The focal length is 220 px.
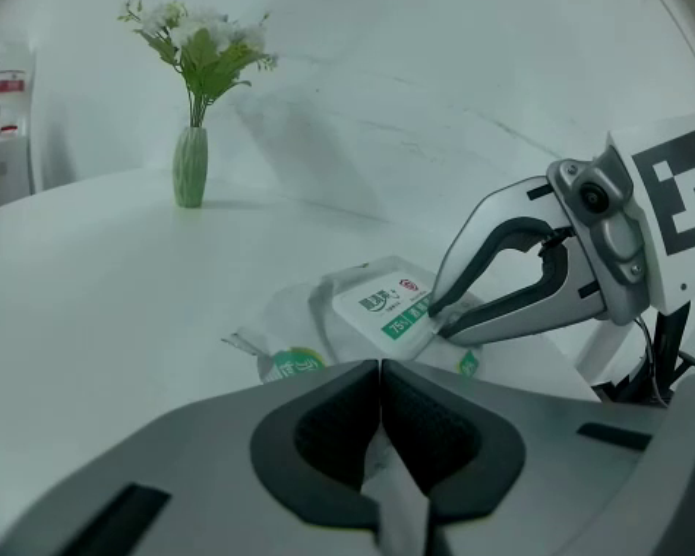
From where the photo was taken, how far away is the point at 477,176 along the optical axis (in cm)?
45.4

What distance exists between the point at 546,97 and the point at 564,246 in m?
0.635

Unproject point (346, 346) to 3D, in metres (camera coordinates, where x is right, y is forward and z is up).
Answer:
(-0.001, 0.132, -0.041)

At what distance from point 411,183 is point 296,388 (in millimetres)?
511

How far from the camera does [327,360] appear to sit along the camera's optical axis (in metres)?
0.125

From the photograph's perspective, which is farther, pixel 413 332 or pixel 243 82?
pixel 243 82

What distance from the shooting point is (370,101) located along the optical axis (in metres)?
0.403

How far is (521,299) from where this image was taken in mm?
109

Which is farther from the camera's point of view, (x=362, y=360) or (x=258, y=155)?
(x=258, y=155)

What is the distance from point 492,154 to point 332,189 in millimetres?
412

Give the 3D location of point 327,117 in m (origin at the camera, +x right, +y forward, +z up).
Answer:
(-0.057, 0.429, 0.359)

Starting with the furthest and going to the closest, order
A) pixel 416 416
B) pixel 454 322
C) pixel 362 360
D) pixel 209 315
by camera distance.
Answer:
pixel 209 315 > pixel 454 322 > pixel 362 360 > pixel 416 416

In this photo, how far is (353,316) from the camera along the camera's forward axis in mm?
144

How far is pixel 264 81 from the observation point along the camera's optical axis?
395mm

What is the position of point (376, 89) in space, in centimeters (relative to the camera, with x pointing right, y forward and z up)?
(5.2, 38.9, 41.8)

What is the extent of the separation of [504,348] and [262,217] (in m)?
0.409

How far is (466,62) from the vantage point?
32.5cm

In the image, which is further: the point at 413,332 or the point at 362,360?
the point at 413,332

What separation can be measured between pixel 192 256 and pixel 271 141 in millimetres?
377

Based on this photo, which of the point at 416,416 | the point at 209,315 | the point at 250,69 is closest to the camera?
the point at 416,416

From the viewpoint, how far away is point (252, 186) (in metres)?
0.516

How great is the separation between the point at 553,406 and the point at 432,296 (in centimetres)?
10.1

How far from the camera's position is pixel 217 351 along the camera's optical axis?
0.146 meters
